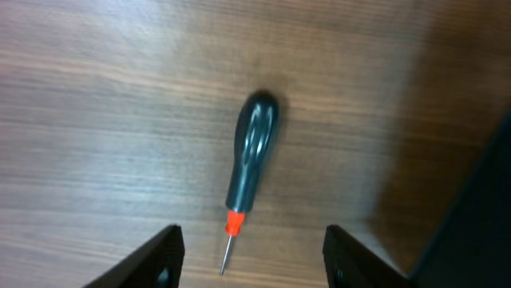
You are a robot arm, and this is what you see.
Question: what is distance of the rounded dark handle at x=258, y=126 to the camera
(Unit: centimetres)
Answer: 13.5cm

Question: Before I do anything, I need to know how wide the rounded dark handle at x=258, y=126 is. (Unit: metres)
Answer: 0.021m

